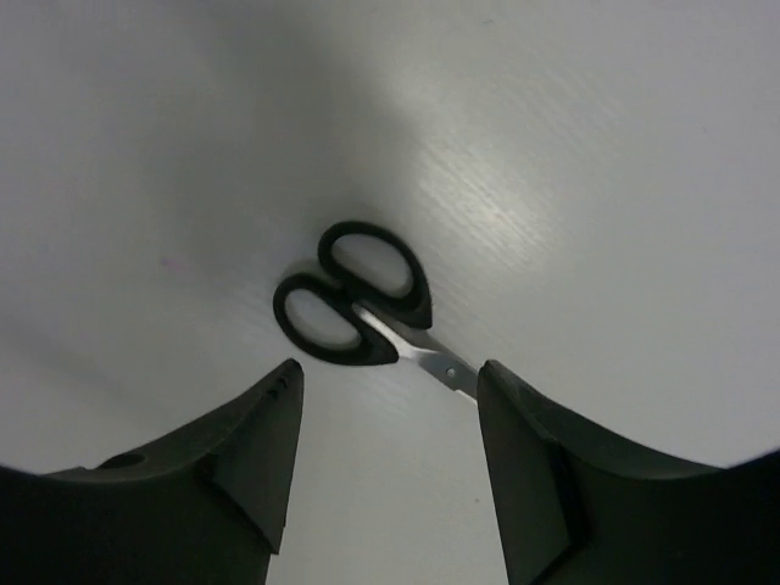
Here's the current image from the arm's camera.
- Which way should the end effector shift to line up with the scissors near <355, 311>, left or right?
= left
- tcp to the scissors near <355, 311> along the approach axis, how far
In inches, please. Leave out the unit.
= 2.0
